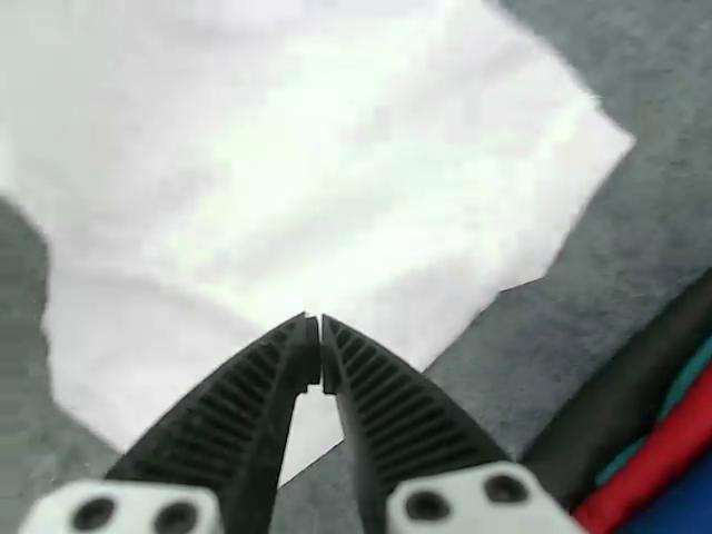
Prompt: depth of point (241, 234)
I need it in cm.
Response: 19.3 centimetres

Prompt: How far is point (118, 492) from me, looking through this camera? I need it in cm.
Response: 7.4 centimetres

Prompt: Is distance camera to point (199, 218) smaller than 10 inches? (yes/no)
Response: yes

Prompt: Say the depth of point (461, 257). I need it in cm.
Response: 20.3 centimetres

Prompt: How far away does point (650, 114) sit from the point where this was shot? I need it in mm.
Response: 197 millimetres

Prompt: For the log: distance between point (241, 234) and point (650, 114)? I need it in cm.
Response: 16.4 centimetres

